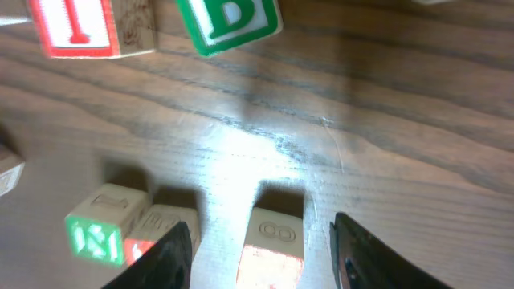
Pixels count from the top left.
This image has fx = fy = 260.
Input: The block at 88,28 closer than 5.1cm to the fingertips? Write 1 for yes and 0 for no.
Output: 0
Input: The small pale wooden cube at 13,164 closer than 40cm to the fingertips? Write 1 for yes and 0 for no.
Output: 1
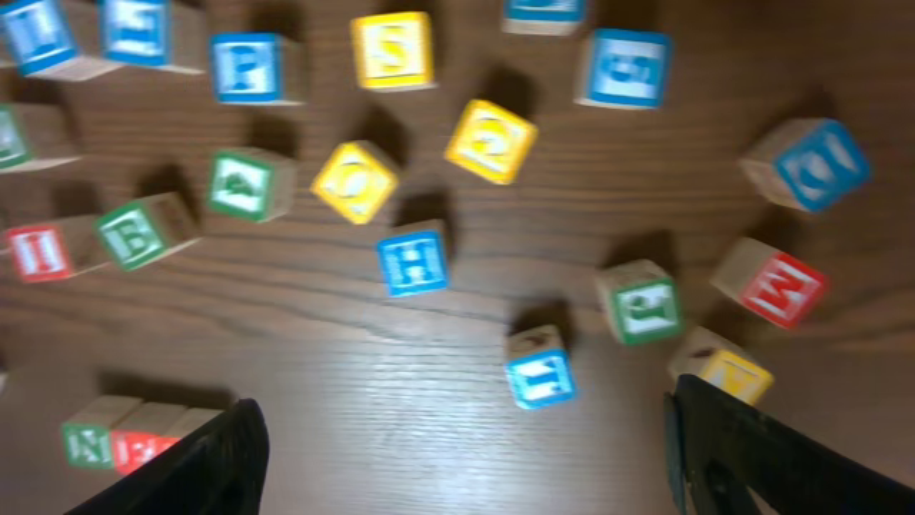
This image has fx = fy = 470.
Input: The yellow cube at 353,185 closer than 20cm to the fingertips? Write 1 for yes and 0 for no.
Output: 1
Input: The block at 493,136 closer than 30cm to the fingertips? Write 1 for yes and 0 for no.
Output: 1
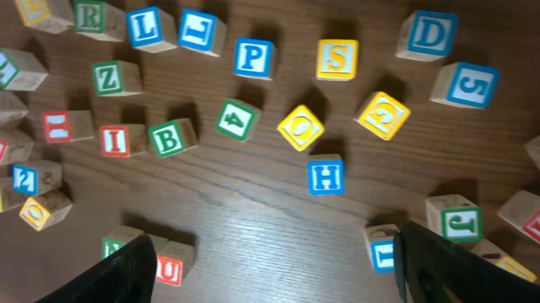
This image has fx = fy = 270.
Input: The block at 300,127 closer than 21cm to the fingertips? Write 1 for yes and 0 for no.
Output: 1
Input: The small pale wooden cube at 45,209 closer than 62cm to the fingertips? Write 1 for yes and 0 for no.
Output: 1
